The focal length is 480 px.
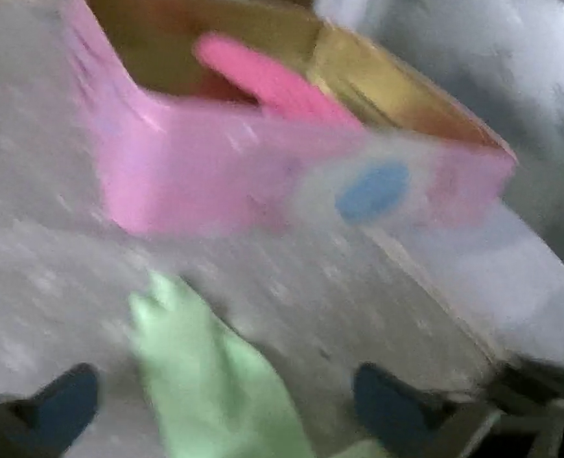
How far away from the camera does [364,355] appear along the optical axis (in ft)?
0.68

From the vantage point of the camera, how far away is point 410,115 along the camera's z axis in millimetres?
445

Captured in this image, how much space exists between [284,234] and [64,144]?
0.447 feet

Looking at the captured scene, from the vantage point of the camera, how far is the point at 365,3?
611 mm

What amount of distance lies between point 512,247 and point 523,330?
0.348ft

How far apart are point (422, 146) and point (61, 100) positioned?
23.8 centimetres

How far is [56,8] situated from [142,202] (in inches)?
13.76

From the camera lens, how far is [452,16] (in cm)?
53.3

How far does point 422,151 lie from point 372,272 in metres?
0.07

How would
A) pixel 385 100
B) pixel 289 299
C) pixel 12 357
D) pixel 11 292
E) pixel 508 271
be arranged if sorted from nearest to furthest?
pixel 12 357
pixel 11 292
pixel 289 299
pixel 508 271
pixel 385 100

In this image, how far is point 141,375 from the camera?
159 mm

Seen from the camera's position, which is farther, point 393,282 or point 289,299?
point 393,282

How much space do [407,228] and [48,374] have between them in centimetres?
23.1

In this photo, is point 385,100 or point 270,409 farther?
point 385,100

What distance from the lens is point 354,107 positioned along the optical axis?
1.612 feet

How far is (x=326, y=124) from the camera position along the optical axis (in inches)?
8.56

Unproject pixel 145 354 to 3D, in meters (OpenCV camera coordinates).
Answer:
(-0.049, 0.045, 0.167)

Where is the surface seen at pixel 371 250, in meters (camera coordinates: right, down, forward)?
(0.052, 0.012, 0.276)

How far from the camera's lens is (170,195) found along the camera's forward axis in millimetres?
205

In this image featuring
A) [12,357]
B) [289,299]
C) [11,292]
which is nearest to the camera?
[12,357]

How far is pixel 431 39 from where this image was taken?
1.843 feet

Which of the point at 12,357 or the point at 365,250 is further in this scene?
the point at 365,250

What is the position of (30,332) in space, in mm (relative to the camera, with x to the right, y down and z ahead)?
(-89, 36, 153)
